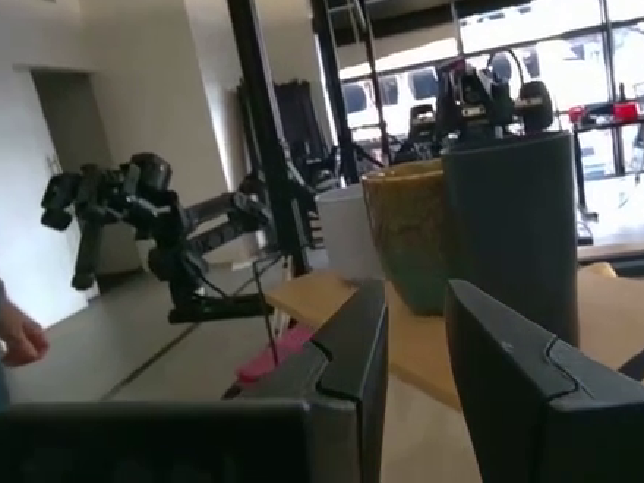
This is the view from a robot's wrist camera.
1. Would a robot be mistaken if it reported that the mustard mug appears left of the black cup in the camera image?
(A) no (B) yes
A
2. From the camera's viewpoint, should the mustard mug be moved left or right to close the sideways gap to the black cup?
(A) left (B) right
B
